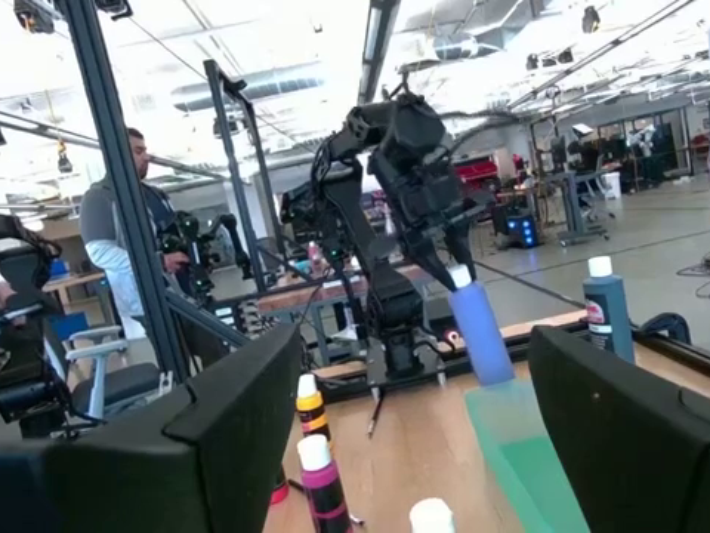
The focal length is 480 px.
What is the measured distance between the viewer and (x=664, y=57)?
16.014ft

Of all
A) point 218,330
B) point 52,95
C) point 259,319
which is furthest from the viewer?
point 52,95

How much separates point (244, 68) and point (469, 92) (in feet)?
7.849

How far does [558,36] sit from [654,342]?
5.234m

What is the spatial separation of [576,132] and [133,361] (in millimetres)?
4764

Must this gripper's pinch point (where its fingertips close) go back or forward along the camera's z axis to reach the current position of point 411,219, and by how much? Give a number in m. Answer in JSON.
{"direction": "forward", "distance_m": 0.484}

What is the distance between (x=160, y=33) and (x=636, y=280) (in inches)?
179.05

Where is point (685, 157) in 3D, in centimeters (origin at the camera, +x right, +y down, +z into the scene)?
(363.8, -119.5, 508.0)

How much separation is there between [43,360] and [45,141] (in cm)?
496.6

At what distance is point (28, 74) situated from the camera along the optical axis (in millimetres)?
4191

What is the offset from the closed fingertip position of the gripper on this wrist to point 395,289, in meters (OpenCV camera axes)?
(0.051, 0.018, 0.657)

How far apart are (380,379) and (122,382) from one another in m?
2.030

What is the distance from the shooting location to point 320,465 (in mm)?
428

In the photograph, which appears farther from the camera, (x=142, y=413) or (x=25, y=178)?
(x=25, y=178)

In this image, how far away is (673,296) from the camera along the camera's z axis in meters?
3.324

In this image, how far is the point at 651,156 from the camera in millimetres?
5088

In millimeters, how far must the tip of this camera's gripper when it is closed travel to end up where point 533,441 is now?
496

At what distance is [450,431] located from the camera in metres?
0.600

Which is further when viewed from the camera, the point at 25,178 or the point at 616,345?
the point at 25,178

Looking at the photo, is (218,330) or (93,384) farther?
(93,384)

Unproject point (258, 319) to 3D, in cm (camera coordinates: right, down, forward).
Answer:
(-42.2, 23.0, 213.3)

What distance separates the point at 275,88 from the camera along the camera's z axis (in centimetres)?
495.6

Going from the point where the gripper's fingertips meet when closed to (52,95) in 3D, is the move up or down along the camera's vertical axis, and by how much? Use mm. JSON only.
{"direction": "up", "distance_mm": 1618}

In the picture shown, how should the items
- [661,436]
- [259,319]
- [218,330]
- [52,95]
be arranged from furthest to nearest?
[52,95] > [259,319] > [218,330] > [661,436]

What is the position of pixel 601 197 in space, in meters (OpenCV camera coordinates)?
(2.751, -0.768, 5.218)

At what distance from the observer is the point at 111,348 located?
7.280 feet

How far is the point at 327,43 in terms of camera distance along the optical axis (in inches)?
185.69
